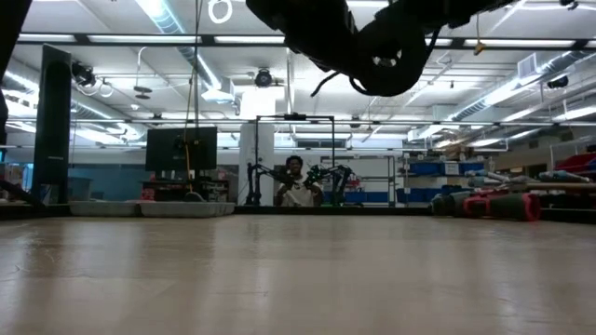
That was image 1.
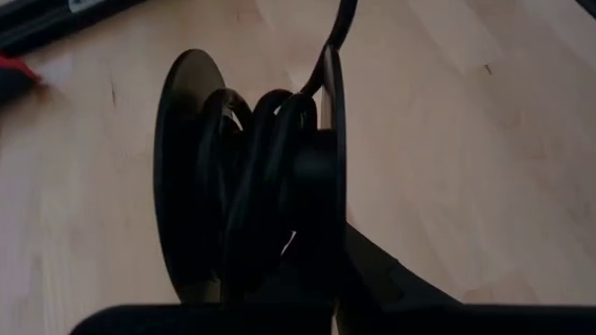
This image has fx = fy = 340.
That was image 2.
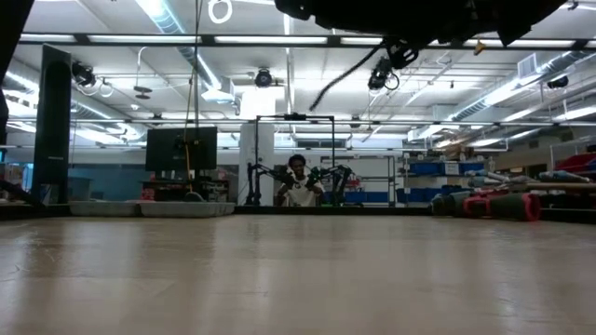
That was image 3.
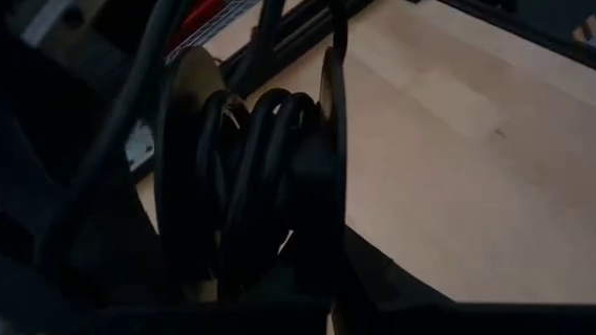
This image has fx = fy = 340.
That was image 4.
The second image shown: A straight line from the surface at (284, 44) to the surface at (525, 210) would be 9.8 in long.
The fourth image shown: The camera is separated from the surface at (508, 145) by 11.4 in.
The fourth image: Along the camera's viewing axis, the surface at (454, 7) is 15.6 in out.
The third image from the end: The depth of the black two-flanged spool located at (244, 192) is 3.3 in.
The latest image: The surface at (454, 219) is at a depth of 10.8 in.
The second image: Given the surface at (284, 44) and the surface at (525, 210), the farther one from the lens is the surface at (284, 44).
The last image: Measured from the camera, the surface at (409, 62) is 15.0 in away.
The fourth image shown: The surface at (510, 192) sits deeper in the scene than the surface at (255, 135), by 7.1 in.
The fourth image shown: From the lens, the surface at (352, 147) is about 13.9 in away.
